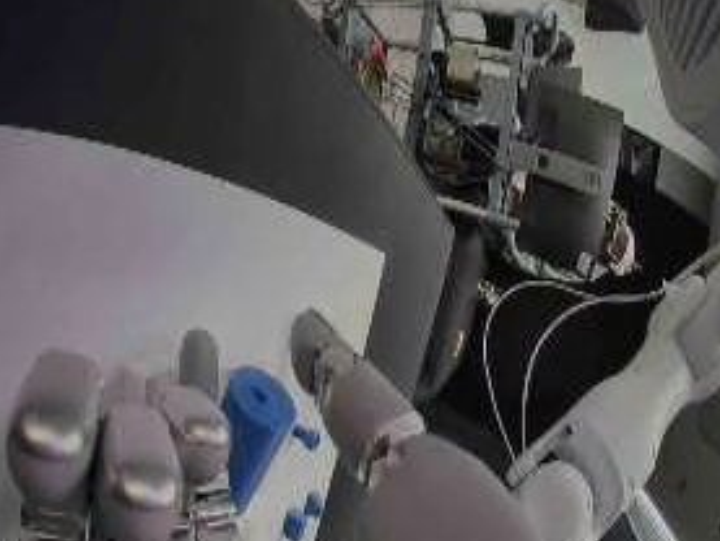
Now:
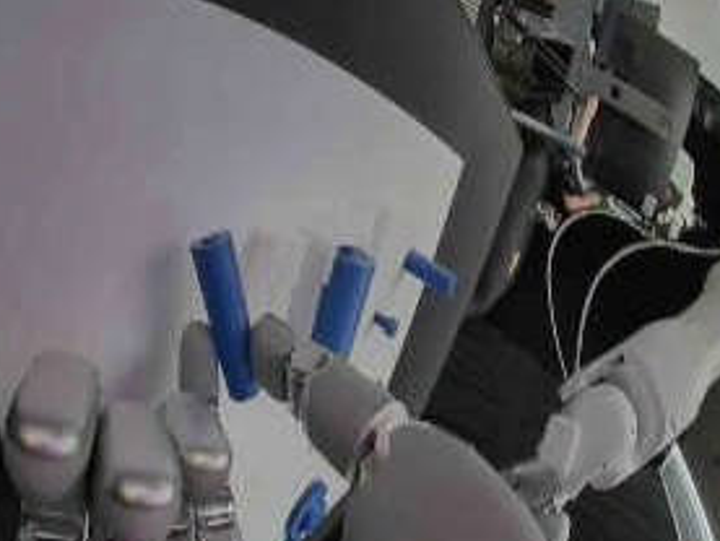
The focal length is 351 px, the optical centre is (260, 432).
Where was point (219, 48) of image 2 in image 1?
[66, 171]
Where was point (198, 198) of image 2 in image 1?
[53, 339]
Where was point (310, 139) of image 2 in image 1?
[190, 256]
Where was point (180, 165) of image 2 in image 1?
[27, 306]
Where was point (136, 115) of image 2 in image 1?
out of view
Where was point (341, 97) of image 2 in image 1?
[228, 206]
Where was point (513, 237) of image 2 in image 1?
[455, 318]
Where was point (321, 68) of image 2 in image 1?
[198, 178]
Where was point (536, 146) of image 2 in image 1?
[470, 228]
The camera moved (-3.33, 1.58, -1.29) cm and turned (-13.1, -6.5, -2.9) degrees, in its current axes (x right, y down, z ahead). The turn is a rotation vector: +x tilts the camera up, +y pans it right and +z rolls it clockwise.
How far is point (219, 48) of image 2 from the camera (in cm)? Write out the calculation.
Match in image 1: (66, 171)
Lens distortion: too large to triangulate
Depth ≈ 8.9 cm
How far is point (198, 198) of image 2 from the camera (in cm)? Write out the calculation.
Match in image 1: (53, 339)
Lens distortion: too large to triangulate
Depth ≈ 11.5 cm
